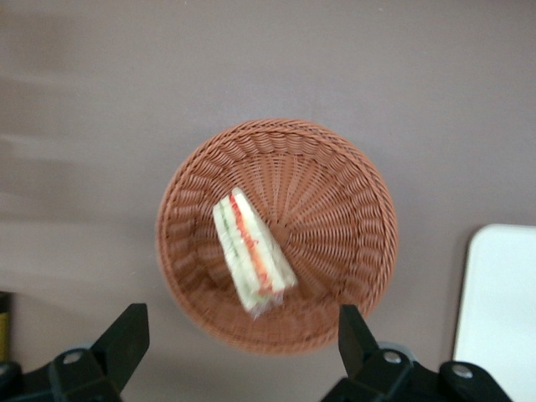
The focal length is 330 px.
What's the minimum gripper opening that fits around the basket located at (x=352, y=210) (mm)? 291 millimeters
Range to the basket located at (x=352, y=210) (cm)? 43 centimeters
